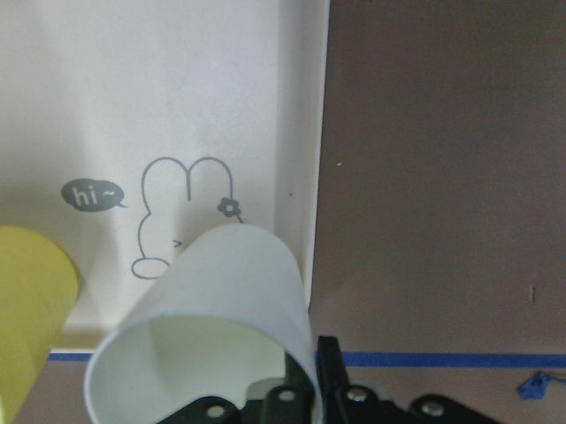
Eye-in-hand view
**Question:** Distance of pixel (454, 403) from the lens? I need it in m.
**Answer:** about 0.108 m

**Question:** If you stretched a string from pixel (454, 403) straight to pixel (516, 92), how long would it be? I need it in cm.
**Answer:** about 14.2 cm

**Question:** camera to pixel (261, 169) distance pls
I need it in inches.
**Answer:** about 7.5 in

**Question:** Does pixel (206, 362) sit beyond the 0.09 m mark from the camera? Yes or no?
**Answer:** yes

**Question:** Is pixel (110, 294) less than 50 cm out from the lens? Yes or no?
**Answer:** yes

